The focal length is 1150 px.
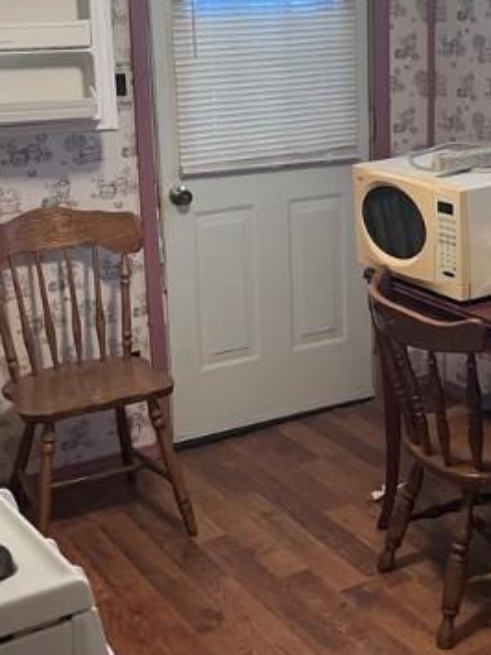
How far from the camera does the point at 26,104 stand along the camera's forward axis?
3.32 metres

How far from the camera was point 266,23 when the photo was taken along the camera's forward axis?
3.89 meters

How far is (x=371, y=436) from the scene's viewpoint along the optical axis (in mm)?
4123

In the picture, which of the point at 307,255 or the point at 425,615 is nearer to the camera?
the point at 425,615

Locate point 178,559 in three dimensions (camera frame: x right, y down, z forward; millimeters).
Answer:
(-190, 663, 3374)

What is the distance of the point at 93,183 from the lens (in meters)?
3.72

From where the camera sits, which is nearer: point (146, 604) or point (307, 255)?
point (146, 604)

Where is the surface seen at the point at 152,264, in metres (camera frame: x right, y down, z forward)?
(-0.31, -0.21, 3.89)

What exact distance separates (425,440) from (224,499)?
3.32 ft

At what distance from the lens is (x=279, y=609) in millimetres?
3088

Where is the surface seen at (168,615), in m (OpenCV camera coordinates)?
(-0.20, 0.75, 3.10)

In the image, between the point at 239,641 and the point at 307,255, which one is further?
the point at 307,255

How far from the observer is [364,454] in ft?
13.1

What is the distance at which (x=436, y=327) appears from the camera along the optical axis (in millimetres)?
2672

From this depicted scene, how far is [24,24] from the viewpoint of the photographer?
10.8ft

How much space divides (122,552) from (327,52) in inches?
72.8

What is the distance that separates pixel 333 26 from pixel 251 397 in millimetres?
1365

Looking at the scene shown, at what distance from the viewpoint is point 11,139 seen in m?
3.55

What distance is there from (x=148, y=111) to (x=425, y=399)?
1338 mm

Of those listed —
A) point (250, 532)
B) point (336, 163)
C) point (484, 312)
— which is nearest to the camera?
point (484, 312)

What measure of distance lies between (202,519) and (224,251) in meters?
0.95

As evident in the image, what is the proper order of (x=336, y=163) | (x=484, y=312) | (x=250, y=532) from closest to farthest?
(x=484, y=312)
(x=250, y=532)
(x=336, y=163)

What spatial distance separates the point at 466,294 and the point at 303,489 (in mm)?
1068
